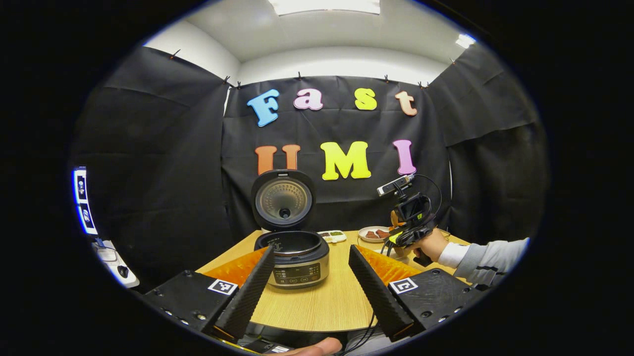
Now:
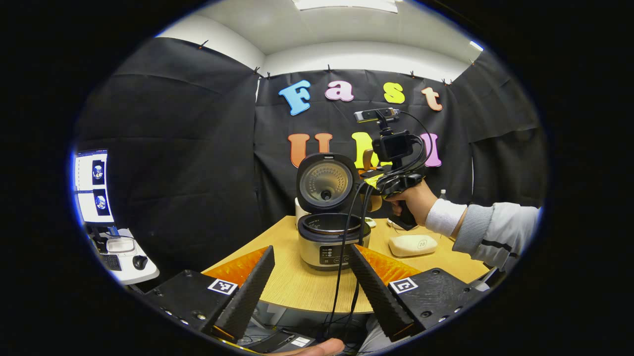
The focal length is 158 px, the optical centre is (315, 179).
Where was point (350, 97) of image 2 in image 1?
[320, 105]
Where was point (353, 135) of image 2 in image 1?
[322, 146]
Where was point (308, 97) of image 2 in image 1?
[276, 107]
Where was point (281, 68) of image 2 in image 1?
[254, 76]
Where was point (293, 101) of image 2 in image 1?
[262, 111]
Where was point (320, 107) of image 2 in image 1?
[288, 117]
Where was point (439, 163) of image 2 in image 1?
[413, 170]
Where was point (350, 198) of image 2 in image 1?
[310, 215]
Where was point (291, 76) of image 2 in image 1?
[261, 85]
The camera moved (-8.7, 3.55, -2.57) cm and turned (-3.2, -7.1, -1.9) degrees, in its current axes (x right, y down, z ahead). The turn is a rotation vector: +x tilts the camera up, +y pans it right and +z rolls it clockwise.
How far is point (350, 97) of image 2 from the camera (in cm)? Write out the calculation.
Match in image 1: (320, 105)
Lens distortion: too large to triangulate
Estimated depth ≈ 100.9 cm
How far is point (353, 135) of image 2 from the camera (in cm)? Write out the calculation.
Match in image 1: (322, 146)
Lens distortion: too large to triangulate
Estimated depth ≈ 102.4 cm
